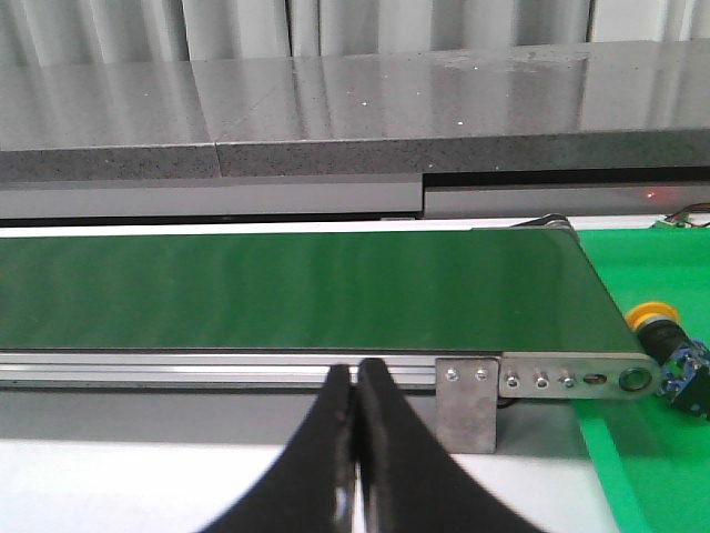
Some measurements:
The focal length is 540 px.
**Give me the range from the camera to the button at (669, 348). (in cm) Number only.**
31.5

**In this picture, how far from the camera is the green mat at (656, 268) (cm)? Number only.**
43.8

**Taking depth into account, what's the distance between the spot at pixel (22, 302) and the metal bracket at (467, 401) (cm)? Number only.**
28.7

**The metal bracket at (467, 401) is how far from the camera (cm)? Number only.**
28.7

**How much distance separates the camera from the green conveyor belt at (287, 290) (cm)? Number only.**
34.6

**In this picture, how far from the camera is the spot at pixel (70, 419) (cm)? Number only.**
35.0

